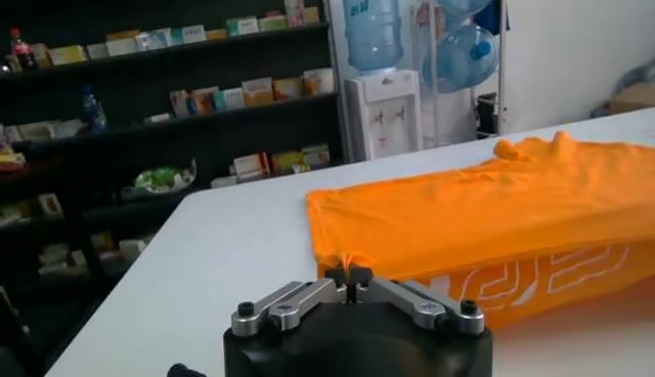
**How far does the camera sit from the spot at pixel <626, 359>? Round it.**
22 cm.

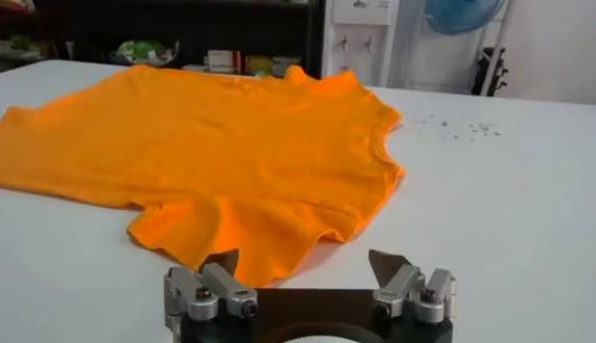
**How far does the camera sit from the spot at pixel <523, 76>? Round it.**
182 cm.

